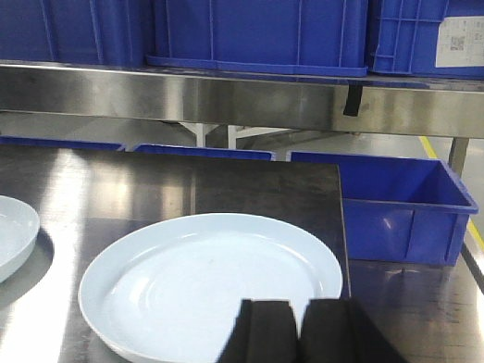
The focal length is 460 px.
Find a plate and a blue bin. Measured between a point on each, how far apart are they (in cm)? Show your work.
Plate: pixel (161, 294), depth ~ 35.1 cm
Blue bin: pixel (255, 36), depth ~ 74.2 cm
Difference in the image plane ~ 34.3 cm
Depth difference = 74.2 - 35.1 = 39.1 cm
Distance = sqrt(difference in the image plane**2 + depth difference**2) = sqrt(34.3**2 + 39.1**2) = 52.0 cm
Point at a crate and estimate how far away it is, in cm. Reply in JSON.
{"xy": [408, 207], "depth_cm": 108.2}
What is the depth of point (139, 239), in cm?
39.5
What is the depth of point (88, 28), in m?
0.64
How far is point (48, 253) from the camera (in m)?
0.40
